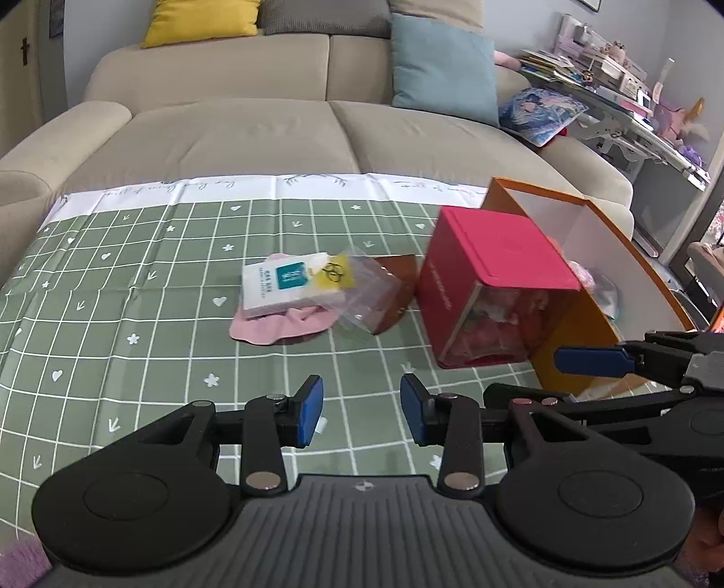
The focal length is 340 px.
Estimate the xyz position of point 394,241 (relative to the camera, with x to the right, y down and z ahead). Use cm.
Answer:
(4.2, -8.5, 46.3)

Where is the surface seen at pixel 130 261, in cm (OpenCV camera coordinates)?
(-30.2, -5.4, 36.0)

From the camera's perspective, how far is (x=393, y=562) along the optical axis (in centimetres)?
3.9

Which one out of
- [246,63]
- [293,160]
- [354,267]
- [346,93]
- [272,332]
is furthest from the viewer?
[346,93]

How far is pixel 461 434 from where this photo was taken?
3.19 inches

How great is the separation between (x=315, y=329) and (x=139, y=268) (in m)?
0.24

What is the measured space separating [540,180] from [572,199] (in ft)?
1.31

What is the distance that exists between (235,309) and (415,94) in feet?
3.27

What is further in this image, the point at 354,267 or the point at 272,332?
the point at 354,267

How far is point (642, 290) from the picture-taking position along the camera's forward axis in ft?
1.18

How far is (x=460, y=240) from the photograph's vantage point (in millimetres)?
279

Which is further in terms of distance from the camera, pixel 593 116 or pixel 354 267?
pixel 593 116

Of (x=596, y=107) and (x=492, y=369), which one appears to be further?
(x=596, y=107)

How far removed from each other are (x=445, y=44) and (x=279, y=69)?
0.60m

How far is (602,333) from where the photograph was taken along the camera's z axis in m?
0.25

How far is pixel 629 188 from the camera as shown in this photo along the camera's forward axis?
2.922 ft

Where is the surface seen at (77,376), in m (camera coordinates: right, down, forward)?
(-0.286, 0.074, 0.240)

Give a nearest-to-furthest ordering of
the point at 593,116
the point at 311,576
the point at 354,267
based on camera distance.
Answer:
the point at 311,576 < the point at 354,267 < the point at 593,116

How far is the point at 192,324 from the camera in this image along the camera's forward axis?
1.025 ft

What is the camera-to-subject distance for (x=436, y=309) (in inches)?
12.92

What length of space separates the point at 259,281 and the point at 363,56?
1.09m

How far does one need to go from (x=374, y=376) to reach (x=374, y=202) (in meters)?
0.32

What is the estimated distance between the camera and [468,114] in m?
1.03
